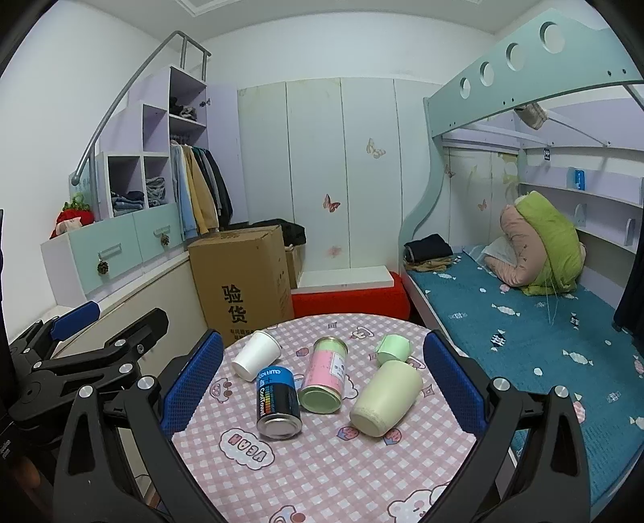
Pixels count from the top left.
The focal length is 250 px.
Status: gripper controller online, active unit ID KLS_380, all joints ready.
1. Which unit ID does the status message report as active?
The active unit ID is KLS_380.
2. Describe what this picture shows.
Robot grippers are in front of a round table holding cups and cans, in a bedroom with a loft bed, shelves, hanging clothes and a cardboard box.
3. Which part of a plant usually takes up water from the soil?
The roots
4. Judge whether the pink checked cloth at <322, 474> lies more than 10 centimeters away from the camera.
Yep
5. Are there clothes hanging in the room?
Yes, several garments are hanging by the lilac shelves.
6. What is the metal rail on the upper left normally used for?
It is normally used as a handrail to hold on to for safety.
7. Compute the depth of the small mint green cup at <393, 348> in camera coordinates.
Roughly 41.2 centimeters.
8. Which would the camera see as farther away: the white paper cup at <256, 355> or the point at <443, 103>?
The point at <443, 103>.
